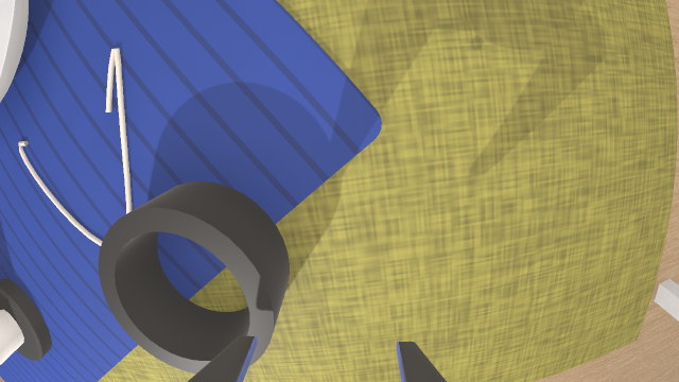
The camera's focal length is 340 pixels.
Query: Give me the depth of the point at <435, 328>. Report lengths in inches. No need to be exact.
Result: ~8 in
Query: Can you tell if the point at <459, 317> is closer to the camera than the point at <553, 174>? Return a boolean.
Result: false
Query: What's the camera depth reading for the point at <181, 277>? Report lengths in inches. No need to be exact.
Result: ~8 in
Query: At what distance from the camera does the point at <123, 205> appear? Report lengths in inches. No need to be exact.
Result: ~7 in
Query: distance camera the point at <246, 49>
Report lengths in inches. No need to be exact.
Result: ~6 in
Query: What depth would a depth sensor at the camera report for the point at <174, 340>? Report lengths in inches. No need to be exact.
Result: ~6 in
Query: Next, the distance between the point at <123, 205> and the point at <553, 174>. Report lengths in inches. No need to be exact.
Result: ~10 in
